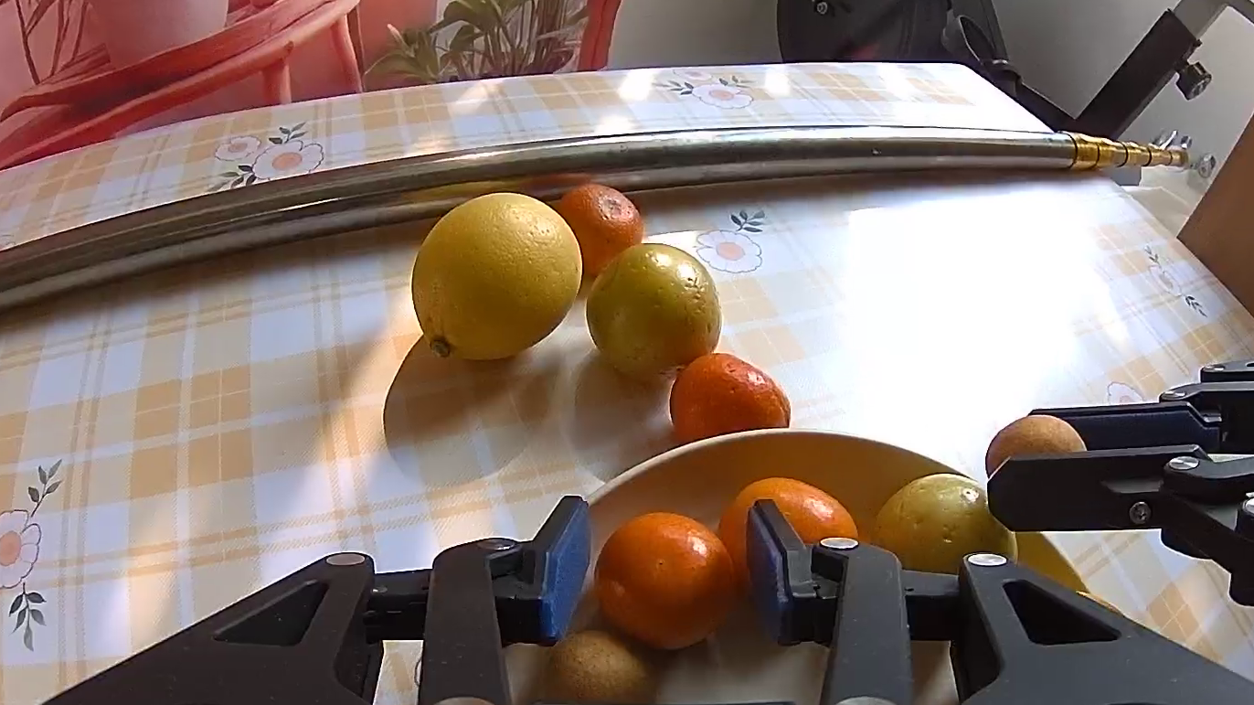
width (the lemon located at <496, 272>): 5.6 cm
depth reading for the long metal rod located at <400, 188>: 26.3 cm
